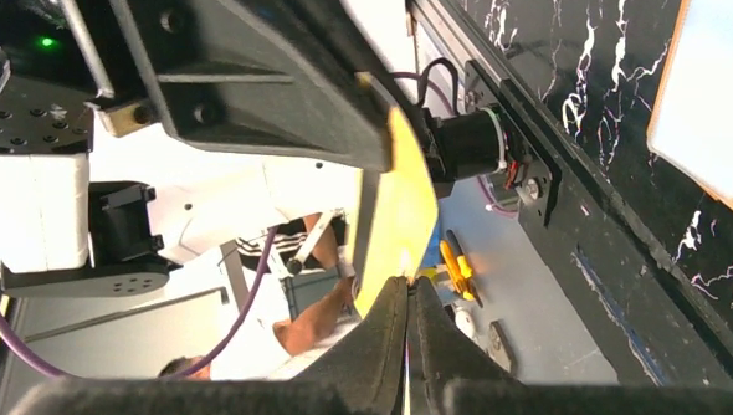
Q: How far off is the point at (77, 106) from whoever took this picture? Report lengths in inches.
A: approx. 10.5 inches
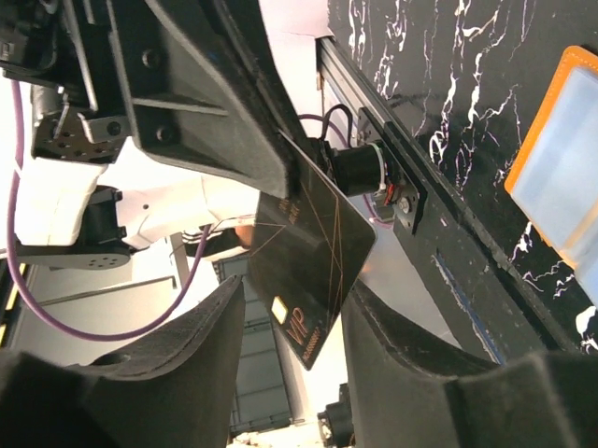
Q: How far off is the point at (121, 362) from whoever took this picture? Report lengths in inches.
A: approx. 2.6 inches
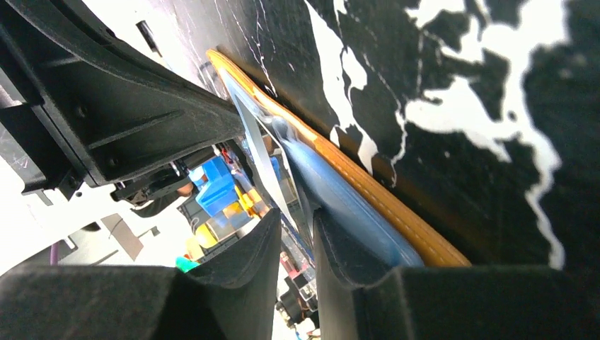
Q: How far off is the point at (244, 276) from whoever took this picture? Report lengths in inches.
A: approx. 2.8 inches
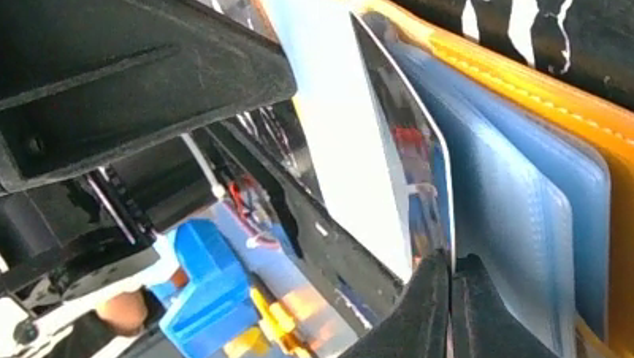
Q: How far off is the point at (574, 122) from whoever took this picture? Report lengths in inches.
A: approx. 4.0 inches
